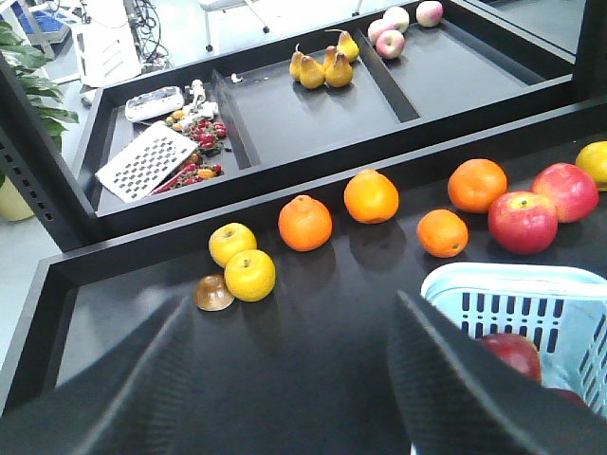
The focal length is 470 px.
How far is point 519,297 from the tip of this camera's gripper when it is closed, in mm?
492

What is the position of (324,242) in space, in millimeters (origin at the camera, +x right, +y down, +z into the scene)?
(55, 61, 809)

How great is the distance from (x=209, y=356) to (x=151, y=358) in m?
0.65

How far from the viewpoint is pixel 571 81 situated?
3.084 feet

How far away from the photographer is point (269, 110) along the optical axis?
1272mm

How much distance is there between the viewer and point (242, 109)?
51.58 inches

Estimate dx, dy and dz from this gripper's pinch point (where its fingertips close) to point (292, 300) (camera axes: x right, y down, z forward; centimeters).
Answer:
(0.0, 11.8, 62.4)

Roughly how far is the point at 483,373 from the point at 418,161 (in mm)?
818

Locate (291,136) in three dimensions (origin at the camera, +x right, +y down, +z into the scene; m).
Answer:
(-0.003, -0.170, 1.141)

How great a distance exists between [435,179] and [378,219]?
17.4 centimetres

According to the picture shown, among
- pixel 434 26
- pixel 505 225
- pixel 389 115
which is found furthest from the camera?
pixel 434 26

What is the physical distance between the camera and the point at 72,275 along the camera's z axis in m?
0.85

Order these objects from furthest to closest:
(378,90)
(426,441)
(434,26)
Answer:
1. (434,26)
2. (378,90)
3. (426,441)

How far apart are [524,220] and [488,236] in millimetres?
92

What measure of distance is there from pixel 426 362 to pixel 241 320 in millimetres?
666

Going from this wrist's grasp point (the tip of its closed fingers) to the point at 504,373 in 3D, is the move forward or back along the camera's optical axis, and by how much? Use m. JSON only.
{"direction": "back", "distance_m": 0.040}

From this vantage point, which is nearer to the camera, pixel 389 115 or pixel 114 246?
pixel 114 246

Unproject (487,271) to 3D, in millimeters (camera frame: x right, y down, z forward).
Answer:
(216, 72, 524)

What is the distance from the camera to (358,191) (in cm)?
80.0

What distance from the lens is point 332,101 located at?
1.24 meters

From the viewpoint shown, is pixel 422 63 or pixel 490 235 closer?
pixel 490 235

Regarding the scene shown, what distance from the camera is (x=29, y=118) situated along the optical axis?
0.75 meters

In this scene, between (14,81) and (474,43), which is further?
(474,43)

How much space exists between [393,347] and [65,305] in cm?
84.4

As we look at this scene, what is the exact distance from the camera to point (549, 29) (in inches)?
46.04

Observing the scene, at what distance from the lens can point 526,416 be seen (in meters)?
0.07

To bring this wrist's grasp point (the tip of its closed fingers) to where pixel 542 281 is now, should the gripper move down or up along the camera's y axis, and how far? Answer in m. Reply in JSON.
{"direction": "down", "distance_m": 0.050}
